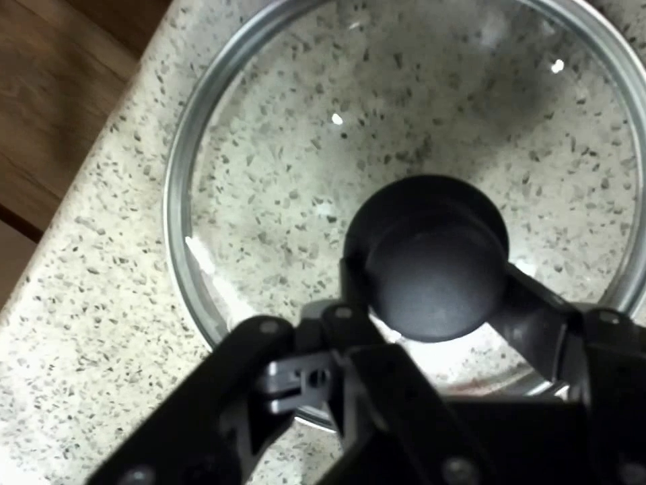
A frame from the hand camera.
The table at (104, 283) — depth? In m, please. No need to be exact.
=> 0.23 meters
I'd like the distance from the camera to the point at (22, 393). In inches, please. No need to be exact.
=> 10 inches
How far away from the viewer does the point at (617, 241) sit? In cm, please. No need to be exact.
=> 20 centimeters
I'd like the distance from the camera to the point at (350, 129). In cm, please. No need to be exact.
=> 20 centimeters
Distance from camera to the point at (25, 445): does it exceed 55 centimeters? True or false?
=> false
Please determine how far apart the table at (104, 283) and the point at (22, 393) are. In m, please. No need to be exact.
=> 0.08 meters
